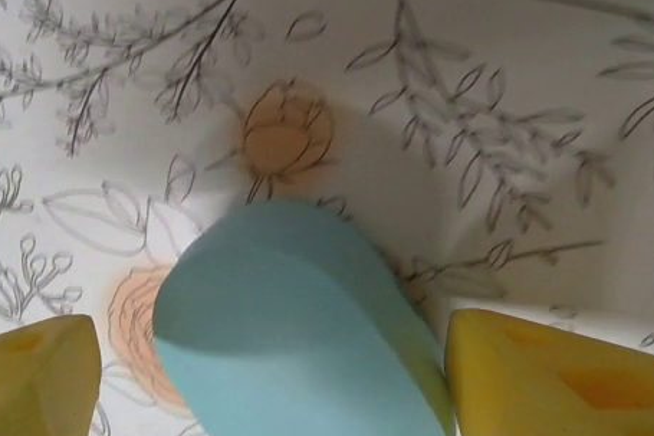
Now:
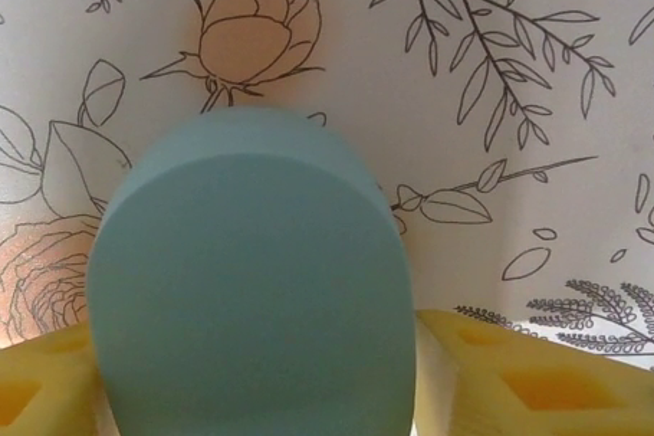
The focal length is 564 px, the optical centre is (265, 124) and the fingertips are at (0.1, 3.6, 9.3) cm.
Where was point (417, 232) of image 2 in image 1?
[436, 299]
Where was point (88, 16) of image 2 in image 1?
[166, 126]
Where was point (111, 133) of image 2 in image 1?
[187, 208]
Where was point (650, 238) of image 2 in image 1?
out of view
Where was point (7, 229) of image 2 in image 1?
[125, 273]
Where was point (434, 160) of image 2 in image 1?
[443, 238]
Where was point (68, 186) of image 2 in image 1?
[161, 245]
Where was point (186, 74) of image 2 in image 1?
[236, 166]
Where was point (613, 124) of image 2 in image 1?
[616, 212]
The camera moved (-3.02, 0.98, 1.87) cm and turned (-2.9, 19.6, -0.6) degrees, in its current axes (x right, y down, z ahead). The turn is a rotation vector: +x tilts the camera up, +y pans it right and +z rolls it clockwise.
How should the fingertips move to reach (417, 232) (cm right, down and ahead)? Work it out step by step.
In image 1: (436, 299)
Lens distortion: small
Corrected for the turn = (436, 299) rotated by (2.9, -19.6, 0.6) degrees = (236, 262)
Parallax in x = 236 - 417 = -181 px
Pixels from centre = 236 - 265 = -29 px
Depth = (focal length * move right - pixels from centre * move ahead) / parallax = (564 * (-3.02) - (-29) * 1.87) / (-181) = (-1703.28 - (-54.23)) / (-181) = -1649.05 / (-181) = 9.1 cm
Right of the camera = (x - centre x) * depth / focal length = (417 - 265) * 9.1 / 564 = 2.5 cm
Down from the camera = (y - centre y) * depth / focal length = (232 - 124) * 9.1 / 564 = 1.7 cm
From the fingertips = (right, down, depth) - fingertips = (2.5, 1.7, 9.1) - (0.1, 3.6, 9.3) = (2.4, -1.9, -0.2) cm
Is that point where the fingertips would close? maybe
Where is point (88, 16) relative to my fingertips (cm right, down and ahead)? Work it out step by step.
In image 1: (166, 126)
Lens distortion: small
Corrected for the turn = (166, 126) rotated by (2.9, -19.6, 0.6) degrees = (-55, 93)
Parallax in x = -55 - 88 = -143 px
Pixels from centre = -55 - 265 = -320 px
Depth = (focal length * move right - pixels from centre * move ahead) / parallax = (564 * (-3.02) - (-320) * 1.87) / (-143) = (-1703.28 - (-598.4)) / (-143) = -1104.88 / (-143) = 7.7 cm
Right of the camera = (x - centre x) * depth / focal length = (88 - 265) * 7.7 / 564 = -2.4 cm
Down from the camera = (y - centre y) * depth / focal length = (16 - 124) * 7.7 / 564 = -1.5 cm
From the fingertips = (right, down, depth) - fingertips = (-2.4, -1.5, 7.7) - (0.1, 3.6, 9.3) = (-2.5, -5.1, -1.6) cm
Is that point where the fingertips would close? no
